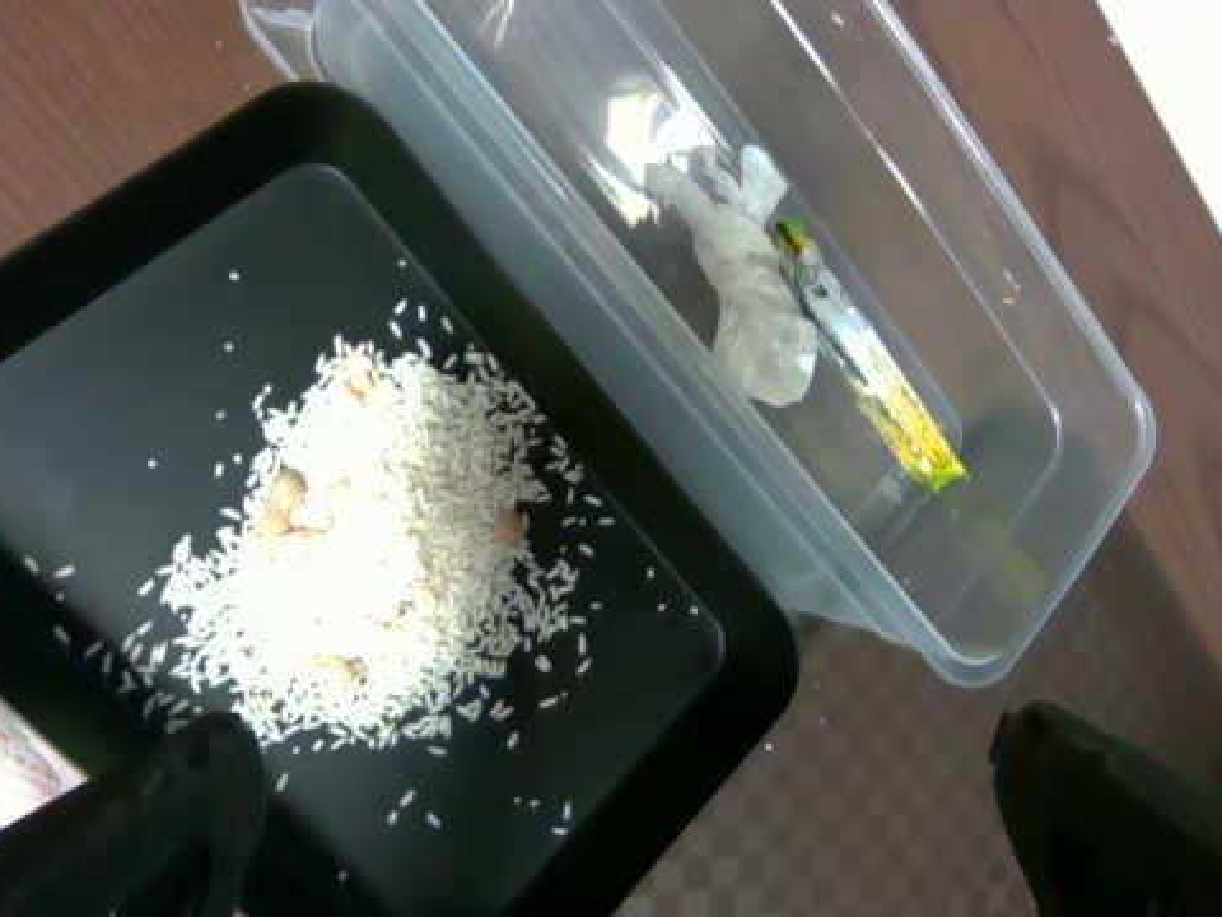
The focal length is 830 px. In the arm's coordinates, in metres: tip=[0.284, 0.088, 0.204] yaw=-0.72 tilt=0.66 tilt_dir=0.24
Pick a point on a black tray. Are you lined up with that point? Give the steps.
Black tray: at (64, 373)
Spot straight below the gripper: (371, 594)
Offset right in the image ≈ -0.095 m
Offset up in the image ≈ 0.071 m
Image right, in the arm's axes = (cos(yaw), sin(yaw)) = (cos(-0.72), sin(-0.72)) = (0.752, -0.659)
Image up, in the arm's axes = (-sin(yaw), cos(yaw)) = (0.659, 0.752)
Move = offset right × image right + offset up × image up = -0.095 × (0.752, -0.659) + 0.071 × (0.659, 0.752) = (-0.025, 0.116) m
New position = tip + move = (0.284, 0.088) + (-0.025, 0.116) = (0.259, 0.204) m
Length of the move = √((-0.025)² + 0.116²) = 0.119 m
Lined up (within 0.02 m)? 0.119 ≥ 0.02, so no
